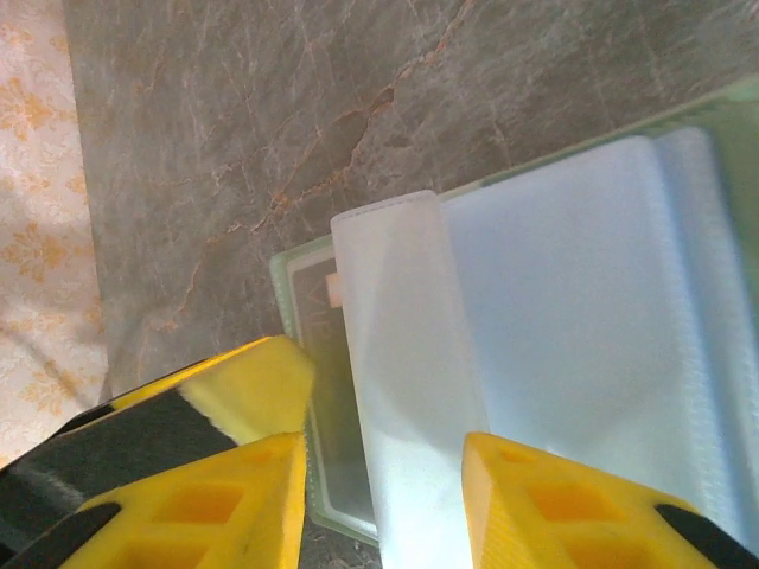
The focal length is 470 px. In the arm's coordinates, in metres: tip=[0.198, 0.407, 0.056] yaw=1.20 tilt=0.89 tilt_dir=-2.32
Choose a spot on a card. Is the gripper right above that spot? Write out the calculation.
Card: at (317, 344)
Spot straight below the gripper: (430, 434)
Error right in the picture ≈ -0.078 m
Error up in the picture ≈ -0.001 m
Picture right, in the arm's axes = (cos(yaw), sin(yaw)) = (cos(1.20), sin(1.20)) = (0.362, 0.932)
Picture up, in the arm's axes = (-sin(yaw), cos(yaw)) = (-0.932, 0.362)
Move = error right * picture right + error up * picture up = -0.078 * (0.362, 0.932) + (-0.001) * (-0.932, 0.362) = (-0.027, -0.073) m
New position = tip + move = (0.198, 0.407) + (-0.027, -0.073) = (0.171, 0.334) m
Length of the move = sqrt((-0.027)^2 + (-0.073)^2) = 0.078 m
Lined up (within 0.02 m)? 0.078 >= 0.02, so no
